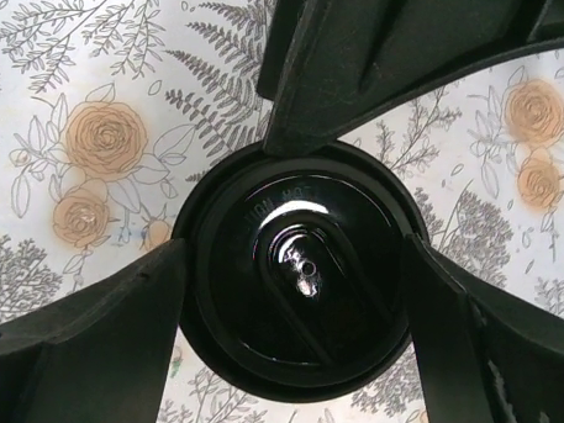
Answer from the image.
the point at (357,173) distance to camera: 15.4cm
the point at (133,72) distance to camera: 24.6cm
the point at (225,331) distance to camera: 14.8cm
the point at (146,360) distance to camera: 11.6cm
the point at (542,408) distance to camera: 6.5cm
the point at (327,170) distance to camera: 15.4cm
